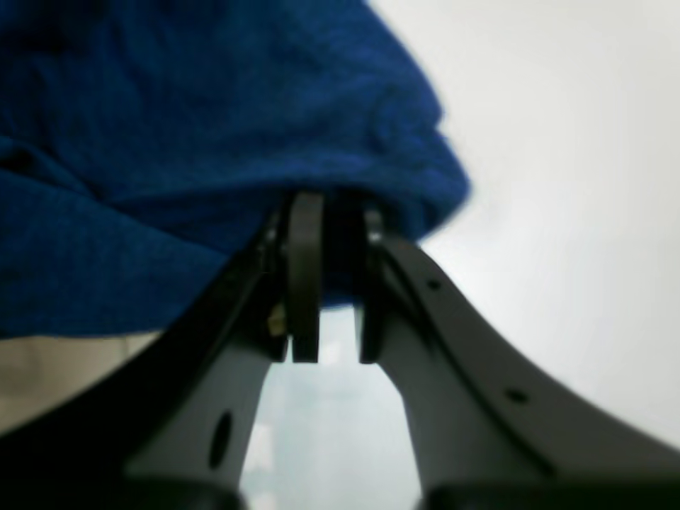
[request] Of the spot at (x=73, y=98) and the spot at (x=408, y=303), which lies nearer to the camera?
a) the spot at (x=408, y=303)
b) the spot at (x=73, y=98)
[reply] a)
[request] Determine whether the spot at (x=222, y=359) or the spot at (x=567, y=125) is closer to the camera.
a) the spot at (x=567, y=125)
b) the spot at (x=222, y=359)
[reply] b)
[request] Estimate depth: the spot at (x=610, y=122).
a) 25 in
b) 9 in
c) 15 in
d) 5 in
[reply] d)
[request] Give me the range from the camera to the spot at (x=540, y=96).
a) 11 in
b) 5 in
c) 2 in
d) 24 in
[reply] b)
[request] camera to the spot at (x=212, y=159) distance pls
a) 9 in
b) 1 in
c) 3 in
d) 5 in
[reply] d)
